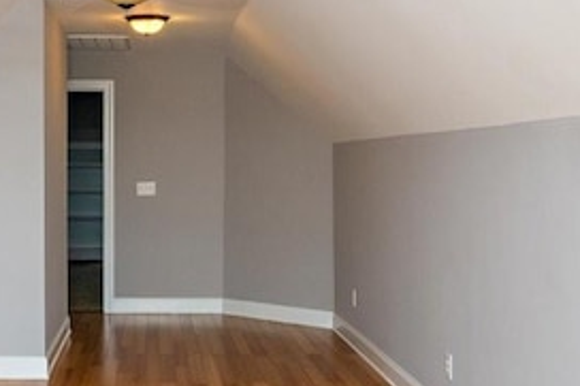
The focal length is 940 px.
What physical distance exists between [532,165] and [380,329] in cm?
265

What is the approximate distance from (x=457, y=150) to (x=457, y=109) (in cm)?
30

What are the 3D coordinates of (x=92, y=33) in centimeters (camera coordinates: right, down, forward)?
(-147, -119, 688)

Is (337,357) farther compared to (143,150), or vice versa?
(143,150)

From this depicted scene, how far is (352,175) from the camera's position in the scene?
694cm

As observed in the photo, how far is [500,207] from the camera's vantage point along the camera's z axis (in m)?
4.09

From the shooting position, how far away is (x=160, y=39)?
24.2 ft

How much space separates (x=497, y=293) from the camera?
4.12 metres

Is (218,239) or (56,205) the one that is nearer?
(56,205)

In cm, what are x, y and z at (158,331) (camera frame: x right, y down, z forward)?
(-103, 109, 739)

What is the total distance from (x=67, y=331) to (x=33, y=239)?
1608 mm

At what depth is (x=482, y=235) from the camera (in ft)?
14.1

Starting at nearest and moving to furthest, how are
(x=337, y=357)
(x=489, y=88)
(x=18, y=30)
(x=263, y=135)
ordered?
1. (x=489, y=88)
2. (x=18, y=30)
3. (x=337, y=357)
4. (x=263, y=135)

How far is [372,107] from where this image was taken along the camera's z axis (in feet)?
18.4

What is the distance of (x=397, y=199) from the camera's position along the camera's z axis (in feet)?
18.8

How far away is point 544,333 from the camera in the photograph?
12.0 feet

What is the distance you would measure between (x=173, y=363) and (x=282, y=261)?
1.89m

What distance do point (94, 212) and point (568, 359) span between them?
9259 millimetres

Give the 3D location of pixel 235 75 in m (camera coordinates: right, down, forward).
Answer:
(-0.47, -1.01, 8.13)

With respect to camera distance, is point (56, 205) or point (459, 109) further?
point (56, 205)

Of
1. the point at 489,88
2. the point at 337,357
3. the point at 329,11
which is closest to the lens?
the point at 489,88

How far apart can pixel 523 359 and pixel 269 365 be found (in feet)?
8.72

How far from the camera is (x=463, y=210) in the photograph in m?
4.53
